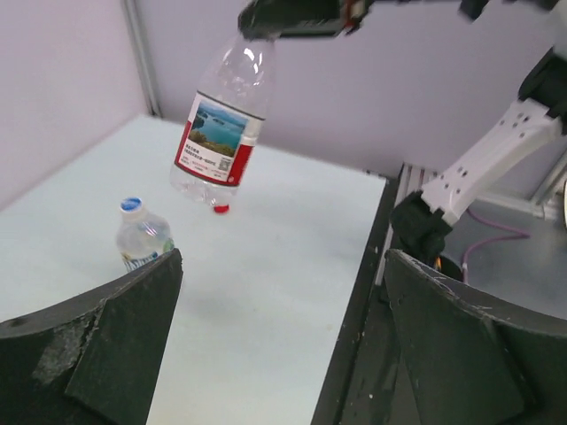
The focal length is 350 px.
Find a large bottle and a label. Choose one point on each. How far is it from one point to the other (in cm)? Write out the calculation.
Large bottle: at (227, 115), depth ≈ 28.0 cm
Label: at (219, 137), depth ≈ 28.6 cm
Gap across the image ≈ 1.8 cm
Depth gap = 28.6 − 28.0 = 0.6 cm
Total distance = √(gap across the image² + depth gap²) = √(1.8² + 0.6²) = 1.9 cm
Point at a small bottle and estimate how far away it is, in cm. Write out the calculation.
Location: (144, 234)
Opposite edges: (116, 241), (162, 218)
Size in the image = √((162 − 116)² + (241 − 218)²) = 51 px
Actual size ≈ 6.6 cm
Distance from the camera = focal length × actual size / size in the image = 350 × 6.6 / 51 = 45.3 cm
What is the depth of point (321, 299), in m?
0.581
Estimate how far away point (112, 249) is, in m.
0.631
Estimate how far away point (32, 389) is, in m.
0.063
